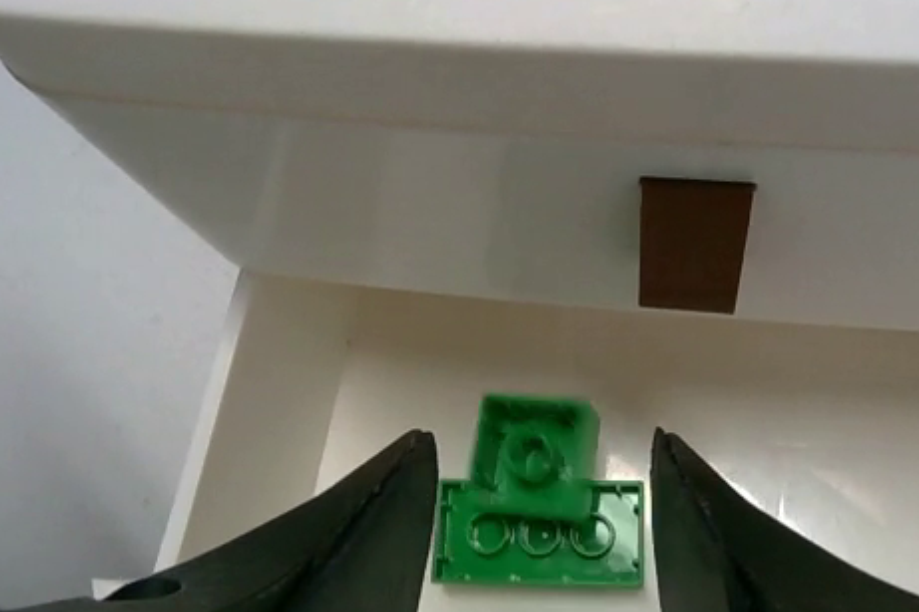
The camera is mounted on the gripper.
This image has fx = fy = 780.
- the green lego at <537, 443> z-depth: 24.1 cm.
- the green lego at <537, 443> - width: 3.8 cm.
